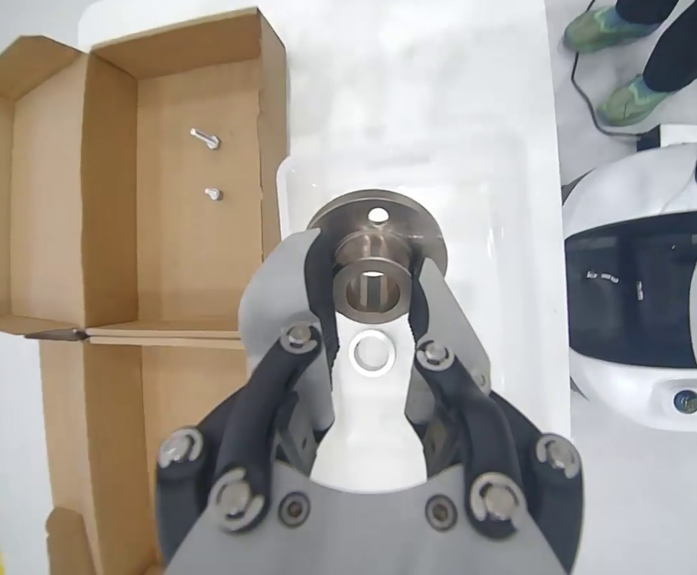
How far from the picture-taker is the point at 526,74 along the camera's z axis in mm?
323

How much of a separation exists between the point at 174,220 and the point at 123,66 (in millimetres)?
196

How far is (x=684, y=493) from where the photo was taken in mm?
866

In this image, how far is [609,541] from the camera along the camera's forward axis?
92.3cm

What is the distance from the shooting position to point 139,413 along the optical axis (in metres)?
0.443

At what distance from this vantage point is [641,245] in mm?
702

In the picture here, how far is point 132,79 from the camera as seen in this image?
42.2 centimetres

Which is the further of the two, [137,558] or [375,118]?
[137,558]

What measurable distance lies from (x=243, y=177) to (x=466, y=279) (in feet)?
0.907

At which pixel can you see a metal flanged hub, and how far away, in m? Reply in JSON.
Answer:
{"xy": [376, 229], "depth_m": 0.119}

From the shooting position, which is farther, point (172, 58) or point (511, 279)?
point (172, 58)

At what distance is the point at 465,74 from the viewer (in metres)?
0.339

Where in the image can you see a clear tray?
(472,193)

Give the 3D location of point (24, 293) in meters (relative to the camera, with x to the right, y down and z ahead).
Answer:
(-0.433, 0.009, 0.460)

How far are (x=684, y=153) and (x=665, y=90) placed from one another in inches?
13.38

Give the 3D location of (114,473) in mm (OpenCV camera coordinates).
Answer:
(-277, 220, 416)

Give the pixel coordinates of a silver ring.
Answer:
(370, 353)

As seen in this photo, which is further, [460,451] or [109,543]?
[109,543]

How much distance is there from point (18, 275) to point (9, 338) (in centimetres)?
146.1

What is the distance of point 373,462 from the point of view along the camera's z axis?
37.8cm
